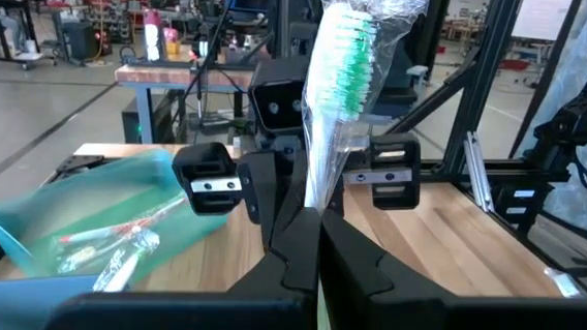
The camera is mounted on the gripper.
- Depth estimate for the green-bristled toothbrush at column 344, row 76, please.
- The z-distance from the camera to the green-bristled toothbrush at column 344, row 76 is 5 inches.
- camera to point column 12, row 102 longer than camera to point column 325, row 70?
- yep
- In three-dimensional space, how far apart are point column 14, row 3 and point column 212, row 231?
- Straight-line distance, point column 14, row 3 to point column 212, row 231: 234 inches.
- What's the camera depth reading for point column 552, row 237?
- From the lens, point column 552, row 237 is about 81 inches away.
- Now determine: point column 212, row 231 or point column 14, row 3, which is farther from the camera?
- In this photo, of point column 212, row 231 and point column 14, row 3, the more distant one is point column 14, row 3.
